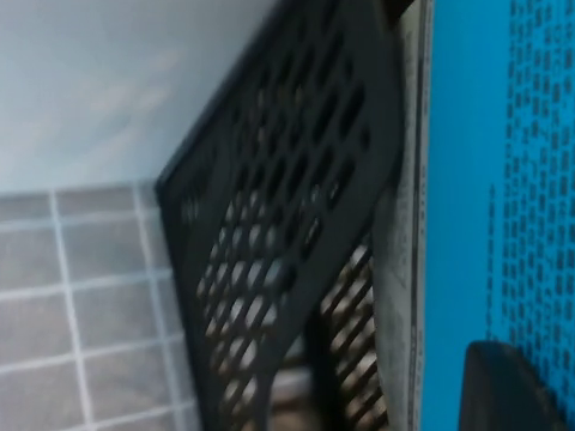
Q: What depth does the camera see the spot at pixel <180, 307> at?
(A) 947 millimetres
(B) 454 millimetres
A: (B) 454 millimetres
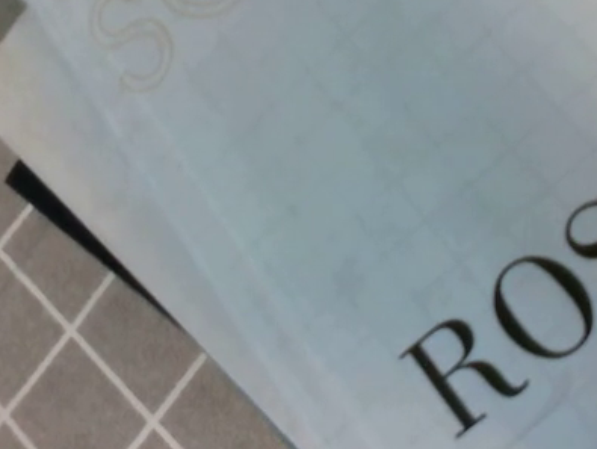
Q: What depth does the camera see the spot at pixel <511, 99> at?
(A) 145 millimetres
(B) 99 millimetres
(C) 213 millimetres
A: (A) 145 millimetres
